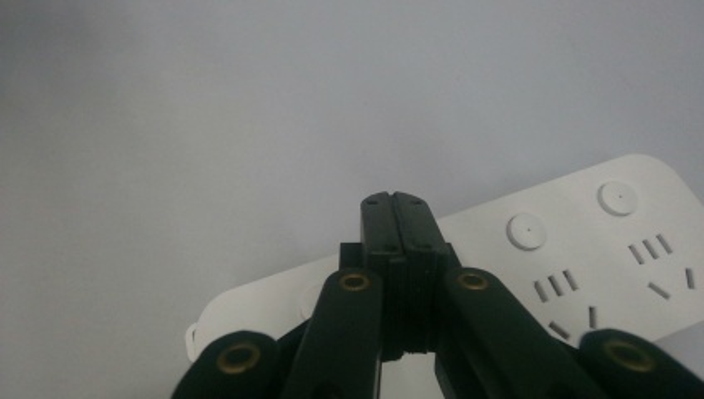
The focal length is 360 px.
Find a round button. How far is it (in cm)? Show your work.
Location: (527, 233)
Edges: (512, 218), (540, 246)
Size in pixels = √((540 - 512)² + (246 - 218)²) = 40 px
Physical size ≈ 1.4 cm
Depth = focal length × physical size / size in pixels = 360 × 1.4 / 40 = 12.6 cm
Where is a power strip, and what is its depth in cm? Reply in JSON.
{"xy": [585, 240], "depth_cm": 13.6}
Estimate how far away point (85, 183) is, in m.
0.18
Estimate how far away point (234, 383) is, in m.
0.05
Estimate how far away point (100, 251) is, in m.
0.17
